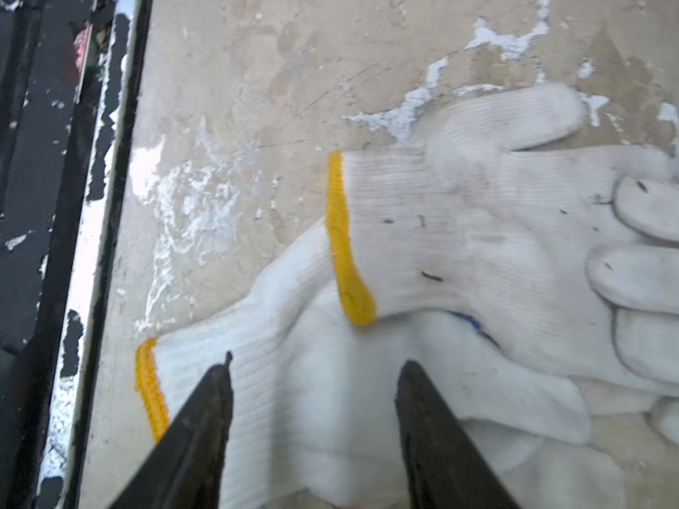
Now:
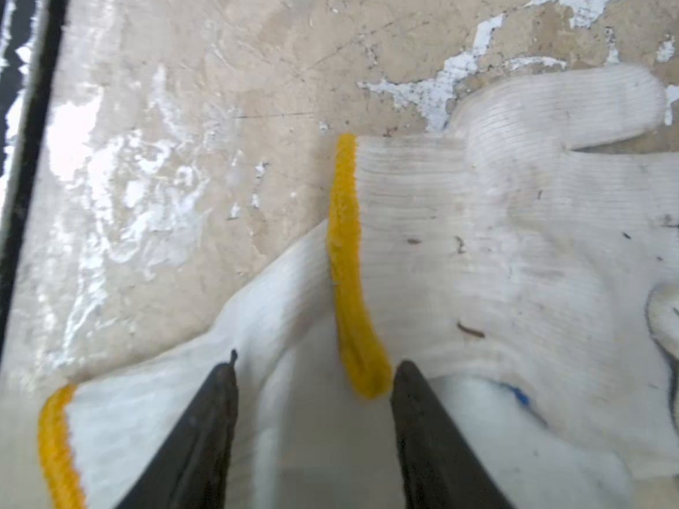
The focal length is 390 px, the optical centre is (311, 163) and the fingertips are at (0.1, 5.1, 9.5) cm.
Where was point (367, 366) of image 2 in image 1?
[358, 302]
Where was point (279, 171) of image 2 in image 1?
[289, 182]
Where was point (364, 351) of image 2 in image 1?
[356, 298]
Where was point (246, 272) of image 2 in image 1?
[270, 257]
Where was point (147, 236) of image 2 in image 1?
[199, 234]
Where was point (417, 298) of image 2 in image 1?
[393, 258]
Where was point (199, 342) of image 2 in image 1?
[240, 304]
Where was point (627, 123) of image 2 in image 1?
[556, 126]
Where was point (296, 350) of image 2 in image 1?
[310, 305]
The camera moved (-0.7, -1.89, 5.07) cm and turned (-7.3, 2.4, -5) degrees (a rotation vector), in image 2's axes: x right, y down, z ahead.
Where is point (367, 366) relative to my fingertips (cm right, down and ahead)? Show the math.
In image 1: (358, 302)
Lens distortion: small
With the camera's turn undone = (358, 302) rotated by (7.3, -2.4, 5) degrees = (330, 251)
Parallax in y = 251 - 366 = -115 px
Pixels from centre = 251 - 163 = 88 px
Depth = (focal length * move down - pixels from centre * move ahead) / parallax = (390 * (-1.89) - 88 * 5.07) / (-115) = (-737.1 - 446.16) / (-115) = -1183.26 / (-115) = 10.3 cm
Right of the camera ≈ 1.5 cm
Down from the camera ≈ 5.0 cm
Offset = (right, down, depth) - fingertips = (1.5, 5.0, 10.3) - (0.1, 5.1, 9.5) = (1.4, -0.1, 0.8) cm
Between the fingers? maybe
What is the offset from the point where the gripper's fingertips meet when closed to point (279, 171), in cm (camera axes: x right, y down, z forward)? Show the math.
In image 1: (289, 182)
Lens distortion: small
With the camera's turn undone = (289, 182) rotated by (7.3, -2.4, 5) degrees = (273, 130)
Parallax in y = 130 - 171 = -41 px
Pixels from centre = 130 - 163 = -33 px
Depth = (focal length * move down - pixels from centre * move ahead) / parallax = (390 * (-1.89) - (-33) * 5.07) / (-41) = (-737.1 - (-167.31)) / (-41) = -569.79 / (-41) = 13.9 cm
Right of the camera = (x - centre x) * depth / focal length = (279 - 311) * 13.9 / 390 = -1.1 cm
Down from the camera = (y - centre y) * depth / focal length = (171 - 163) * 13.9 / 390 = 0.3 cm
Offset = (right, down, depth) - fingertips = (-1.1, 0.3, 13.9) - (0.1, 5.1, 9.5) = (-1.2, -4.8, 4.4) cm
Between the fingers? no
